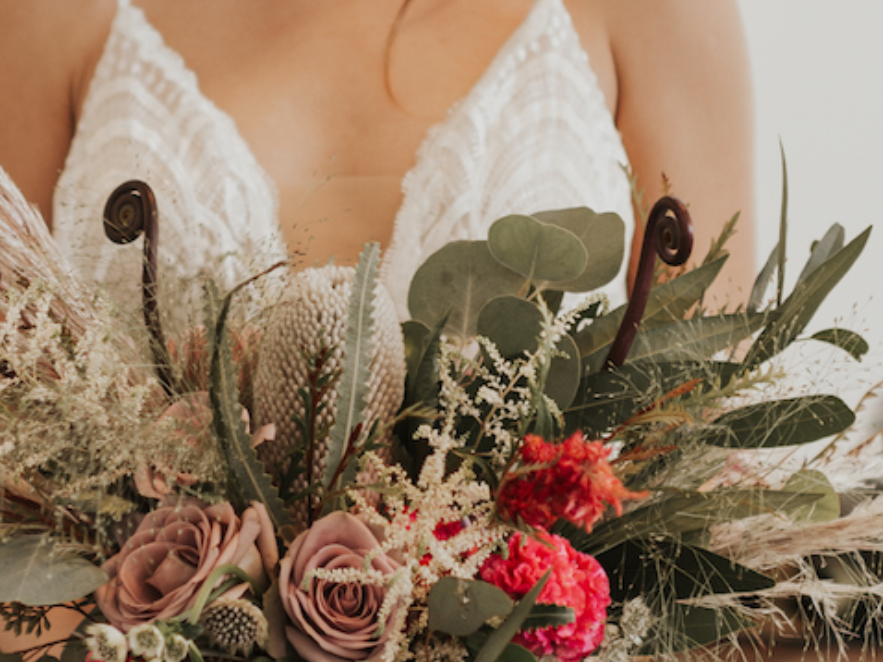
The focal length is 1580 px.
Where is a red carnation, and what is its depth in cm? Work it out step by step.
Pixel: (562, 483)
Opposite edges: (499, 489), (640, 494)
Size in the image = √((640 − 499)² + (494 − 489)²) = 141 px
Real size ≈ 6.1 cm
Depth = focal length × real size ÷ size in the image = 1580 × 6.1 ÷ 141 = 68.4 cm
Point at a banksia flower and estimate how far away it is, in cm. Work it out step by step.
Pixel: (316, 357)
Opposite edges: (274, 474), (353, 270)
Size in the image = √((353 − 274)² + (474 − 270)²) = 219 px
Real size ≈ 10.4 cm
Depth = focal length × real size ÷ size in the image = 1580 × 10.4 ÷ 219 = 75.0 cm
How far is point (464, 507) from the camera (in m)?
0.711
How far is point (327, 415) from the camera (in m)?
0.750
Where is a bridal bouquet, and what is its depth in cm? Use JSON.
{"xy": [322, 496], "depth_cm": 73.7}
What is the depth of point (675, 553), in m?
0.766
